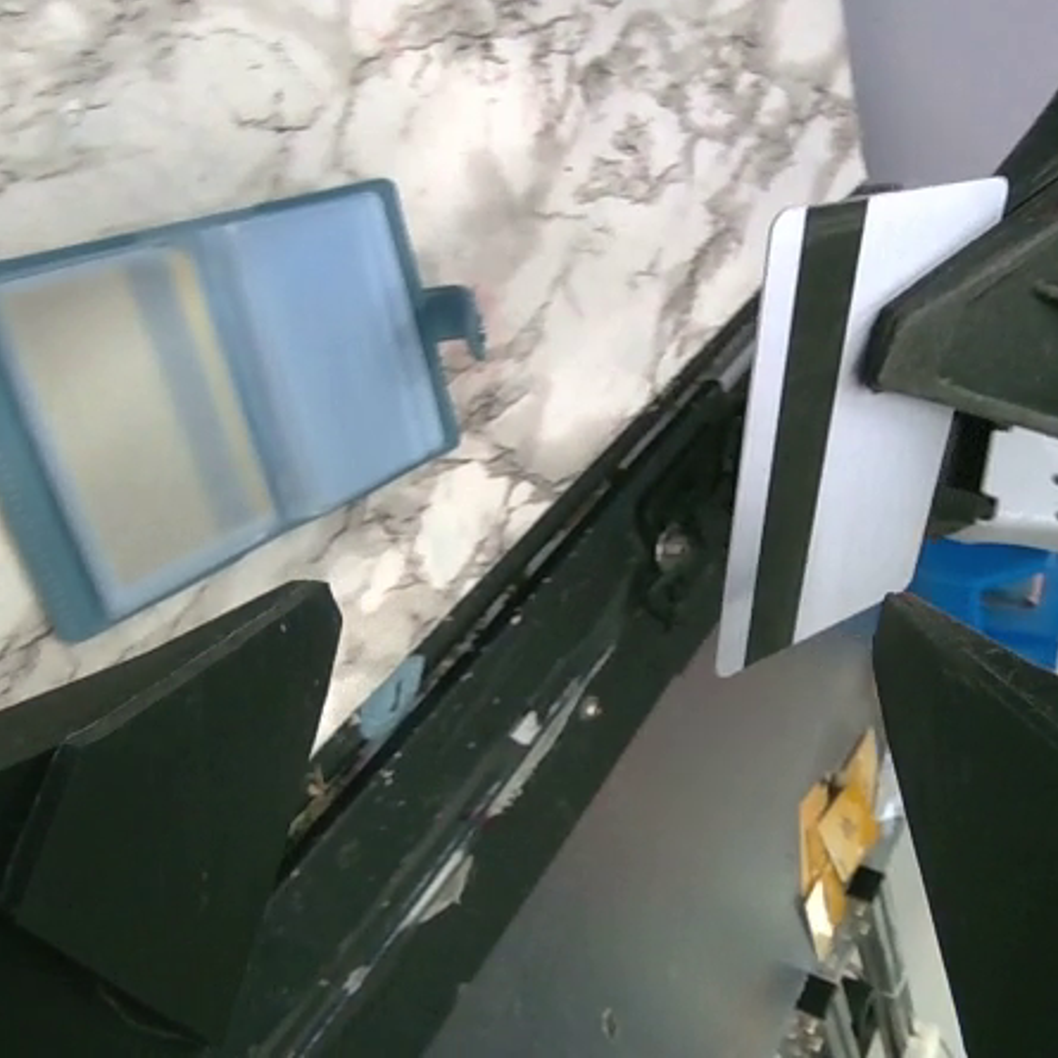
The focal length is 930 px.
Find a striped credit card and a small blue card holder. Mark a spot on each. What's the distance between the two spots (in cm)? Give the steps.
Striped credit card: pixel (842, 462), depth ≈ 16.3 cm
Small blue card holder: pixel (169, 393), depth ≈ 27.2 cm
Offset in the image plane ≈ 17.4 cm
Depth offset = 27.2 − 16.3 = 10.9 cm
Total distance = √(offset in the image plane² + depth offset²) = √(17.4² + 10.9²) = 20.5 cm
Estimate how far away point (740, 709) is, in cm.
61.3
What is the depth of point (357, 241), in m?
0.318
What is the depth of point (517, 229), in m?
0.396
